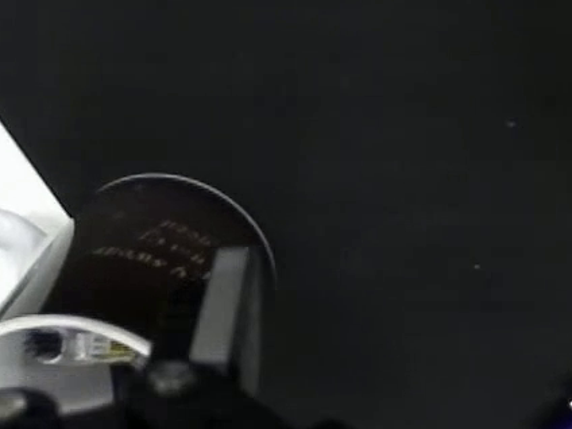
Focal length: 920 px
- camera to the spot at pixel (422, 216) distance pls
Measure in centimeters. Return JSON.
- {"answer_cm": 34.3}
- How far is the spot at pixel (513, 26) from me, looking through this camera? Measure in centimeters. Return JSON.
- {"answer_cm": 30.4}
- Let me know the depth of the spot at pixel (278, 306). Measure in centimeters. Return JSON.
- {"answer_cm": 37.3}
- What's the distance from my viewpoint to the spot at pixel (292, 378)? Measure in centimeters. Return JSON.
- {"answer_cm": 38.9}
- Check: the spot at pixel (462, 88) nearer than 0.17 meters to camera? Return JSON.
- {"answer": false}
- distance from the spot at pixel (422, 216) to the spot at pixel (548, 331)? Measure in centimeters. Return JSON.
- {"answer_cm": 6.9}
